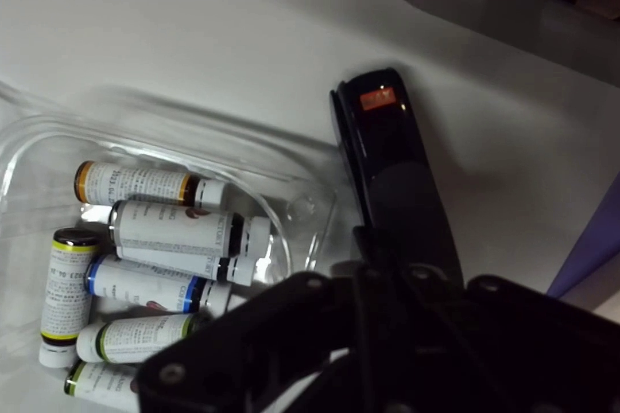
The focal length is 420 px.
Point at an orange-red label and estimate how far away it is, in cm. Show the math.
Location: (378, 98)
Endpoints: (361, 103), (393, 94)
Apparent span = √((393 - 361)² + (103 - 94)²) = 33 px
Actual span ≈ 1.5 cm
Depth = focal length × actual span / apparent span = 420 × 1.5 / 33 = 19.1 cm
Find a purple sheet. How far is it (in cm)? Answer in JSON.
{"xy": [613, 229], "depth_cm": 24.0}
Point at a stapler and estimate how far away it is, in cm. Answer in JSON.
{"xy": [382, 143], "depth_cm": 18.6}
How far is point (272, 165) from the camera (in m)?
0.241
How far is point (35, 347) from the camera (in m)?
0.258
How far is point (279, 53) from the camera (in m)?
0.233
